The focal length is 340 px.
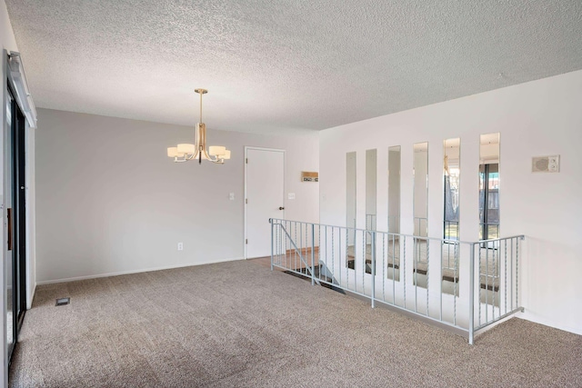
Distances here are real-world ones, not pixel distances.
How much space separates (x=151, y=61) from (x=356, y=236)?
369 centimetres

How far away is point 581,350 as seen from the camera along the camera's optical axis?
2676 mm

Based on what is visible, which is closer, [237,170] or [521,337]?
[521,337]

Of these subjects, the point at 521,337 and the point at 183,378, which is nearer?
the point at 183,378

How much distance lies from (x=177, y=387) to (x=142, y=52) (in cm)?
240

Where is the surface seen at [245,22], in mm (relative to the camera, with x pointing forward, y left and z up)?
(2143, 286, 1090)

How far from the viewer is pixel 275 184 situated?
6504 mm

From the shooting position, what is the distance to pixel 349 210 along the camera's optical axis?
17.4ft

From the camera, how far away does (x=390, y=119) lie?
465 centimetres

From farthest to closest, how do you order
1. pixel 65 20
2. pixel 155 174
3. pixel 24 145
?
pixel 155 174, pixel 24 145, pixel 65 20

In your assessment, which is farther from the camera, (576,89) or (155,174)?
(155,174)

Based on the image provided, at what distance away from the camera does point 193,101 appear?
3.99 metres

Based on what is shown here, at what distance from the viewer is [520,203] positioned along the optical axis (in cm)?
334

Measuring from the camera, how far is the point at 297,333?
292 centimetres

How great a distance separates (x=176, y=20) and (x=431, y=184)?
3.29m

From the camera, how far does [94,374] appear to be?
2.30 meters

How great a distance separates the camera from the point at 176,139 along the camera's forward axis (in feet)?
17.6

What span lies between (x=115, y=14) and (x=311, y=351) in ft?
8.78

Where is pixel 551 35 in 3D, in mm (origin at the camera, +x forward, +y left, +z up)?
(2277, -1757, 1067)

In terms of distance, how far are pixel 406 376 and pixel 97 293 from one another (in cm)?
358

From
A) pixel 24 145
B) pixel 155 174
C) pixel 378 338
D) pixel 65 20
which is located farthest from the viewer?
pixel 155 174

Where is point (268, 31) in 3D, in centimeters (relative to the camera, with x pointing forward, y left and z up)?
(226, 15, 109)

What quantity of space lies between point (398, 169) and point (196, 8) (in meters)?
3.32
